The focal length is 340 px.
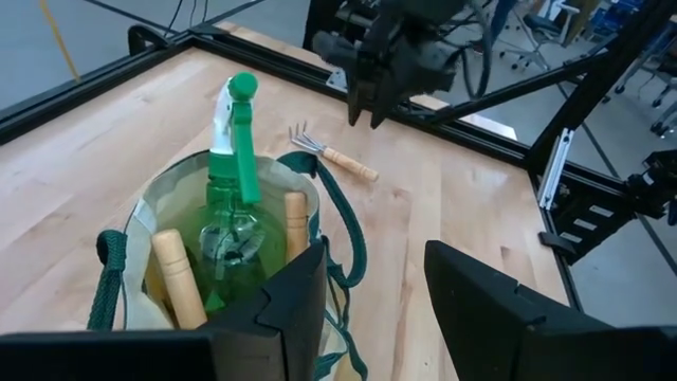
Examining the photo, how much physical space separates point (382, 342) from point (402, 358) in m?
0.02

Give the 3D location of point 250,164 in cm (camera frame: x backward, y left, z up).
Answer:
(-20.5, 5.4, 1.8)

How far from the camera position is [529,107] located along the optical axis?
10.732 ft

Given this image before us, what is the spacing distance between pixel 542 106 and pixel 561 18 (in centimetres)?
182.5

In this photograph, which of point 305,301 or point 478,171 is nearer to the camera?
point 305,301

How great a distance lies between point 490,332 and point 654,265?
8.993 feet

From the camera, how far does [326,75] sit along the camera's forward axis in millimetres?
704

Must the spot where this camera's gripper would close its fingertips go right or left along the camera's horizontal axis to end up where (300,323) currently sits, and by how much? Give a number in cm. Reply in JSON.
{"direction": "left", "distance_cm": 1.8}

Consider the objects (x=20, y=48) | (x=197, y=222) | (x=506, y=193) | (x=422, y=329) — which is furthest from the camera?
(x=20, y=48)

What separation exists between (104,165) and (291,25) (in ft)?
10.79

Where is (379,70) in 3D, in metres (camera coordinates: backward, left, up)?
(-0.397, -0.044, 0.143)

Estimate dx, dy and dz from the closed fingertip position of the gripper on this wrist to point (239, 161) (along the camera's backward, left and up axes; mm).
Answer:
(-96, 71, 39)

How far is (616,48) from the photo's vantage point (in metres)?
0.53

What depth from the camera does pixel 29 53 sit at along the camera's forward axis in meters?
1.98

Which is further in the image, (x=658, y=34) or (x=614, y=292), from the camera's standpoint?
(x=614, y=292)

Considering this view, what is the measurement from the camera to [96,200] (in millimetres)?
370

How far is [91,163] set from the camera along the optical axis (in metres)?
0.40

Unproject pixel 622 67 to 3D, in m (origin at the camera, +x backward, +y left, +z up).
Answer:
(-0.542, -0.451, 0.203)

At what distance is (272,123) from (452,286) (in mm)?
516

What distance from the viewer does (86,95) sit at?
1.563ft

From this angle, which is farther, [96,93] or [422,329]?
[96,93]

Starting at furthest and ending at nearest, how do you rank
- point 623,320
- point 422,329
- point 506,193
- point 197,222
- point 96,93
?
point 623,320 → point 506,193 → point 96,93 → point 422,329 → point 197,222

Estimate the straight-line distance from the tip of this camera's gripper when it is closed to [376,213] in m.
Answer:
0.37

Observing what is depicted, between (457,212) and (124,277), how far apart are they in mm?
457

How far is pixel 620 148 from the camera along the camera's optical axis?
3197 millimetres

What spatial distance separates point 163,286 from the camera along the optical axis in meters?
0.23

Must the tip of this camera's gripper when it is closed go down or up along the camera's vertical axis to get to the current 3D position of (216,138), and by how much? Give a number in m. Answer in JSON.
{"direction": "up", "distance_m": 0.058}
